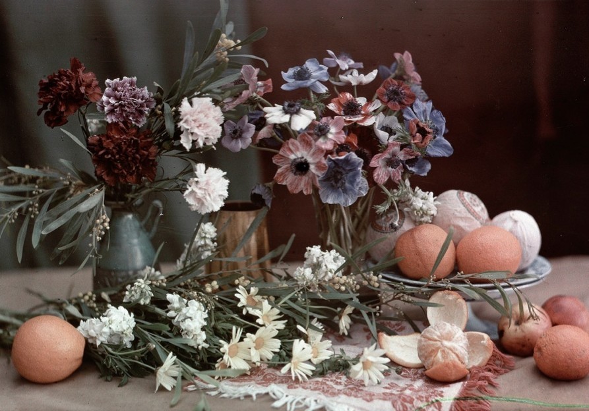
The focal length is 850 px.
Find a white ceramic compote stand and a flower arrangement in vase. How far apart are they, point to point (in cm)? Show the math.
White ceramic compote stand: pixel (477, 290), depth ~ 89.7 cm
Flower arrangement in vase: pixel (345, 141), depth ~ 92.3 cm
Gap in the image plane ~ 21.1 cm
Depth gap = 92.3 - 89.7 = 2.6 cm
Distance = sqrt(gap in the image plane**2 + depth gap**2) = sqrt(21.1**2 + 2.6**2) = 21.3 cm
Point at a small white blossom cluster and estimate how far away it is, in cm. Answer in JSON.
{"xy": [109, 327], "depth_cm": 86.9}
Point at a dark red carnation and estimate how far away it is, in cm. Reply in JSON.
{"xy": [66, 93], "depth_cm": 87.1}
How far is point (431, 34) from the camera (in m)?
1.17
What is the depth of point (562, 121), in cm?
121.4
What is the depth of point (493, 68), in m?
1.18
